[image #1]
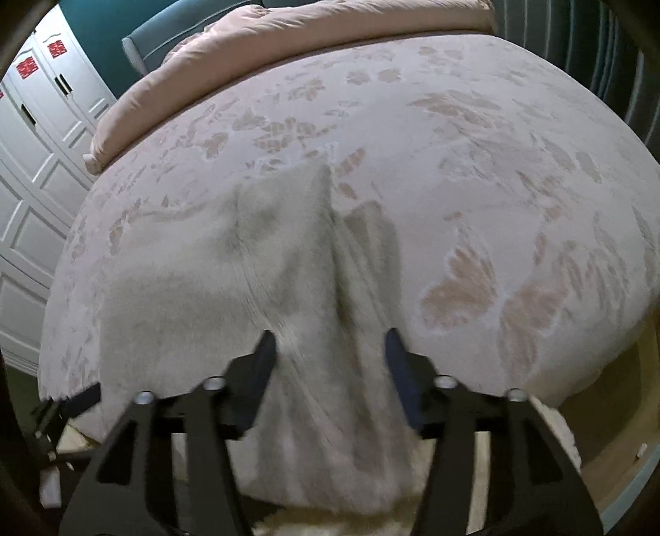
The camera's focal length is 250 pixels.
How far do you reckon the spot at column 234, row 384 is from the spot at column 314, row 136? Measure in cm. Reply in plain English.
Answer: That's roughly 31.5 cm.
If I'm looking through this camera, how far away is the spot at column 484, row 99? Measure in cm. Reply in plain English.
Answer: It's roughly 28.4 cm from the lens.
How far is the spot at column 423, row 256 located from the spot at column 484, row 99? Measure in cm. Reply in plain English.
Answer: Best guess: 33.1 cm.
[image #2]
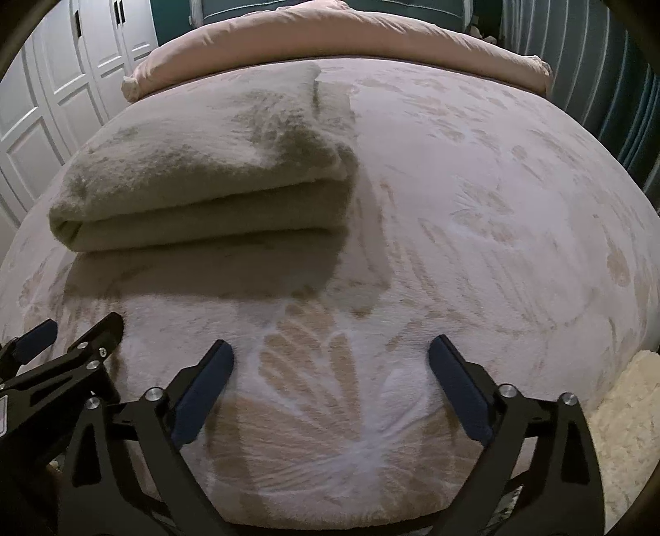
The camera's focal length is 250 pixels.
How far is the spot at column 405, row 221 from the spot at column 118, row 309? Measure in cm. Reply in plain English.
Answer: approx 19.6 cm
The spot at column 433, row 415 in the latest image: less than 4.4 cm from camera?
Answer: No.
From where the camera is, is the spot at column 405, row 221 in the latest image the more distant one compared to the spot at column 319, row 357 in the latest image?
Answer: Yes.
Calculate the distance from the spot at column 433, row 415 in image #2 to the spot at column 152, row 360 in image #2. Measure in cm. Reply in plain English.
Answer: 14.4 cm
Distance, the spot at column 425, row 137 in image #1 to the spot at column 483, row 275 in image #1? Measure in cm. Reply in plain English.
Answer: Best guess: 18.2 cm.
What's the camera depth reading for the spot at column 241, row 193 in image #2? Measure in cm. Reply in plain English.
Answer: 11.9 cm from the camera.
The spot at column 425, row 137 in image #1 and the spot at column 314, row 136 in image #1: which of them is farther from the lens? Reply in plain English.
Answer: The more distant is the spot at column 314, row 136 in image #1.
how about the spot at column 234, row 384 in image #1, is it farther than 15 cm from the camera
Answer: No.
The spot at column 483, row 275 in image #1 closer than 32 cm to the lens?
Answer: Yes.
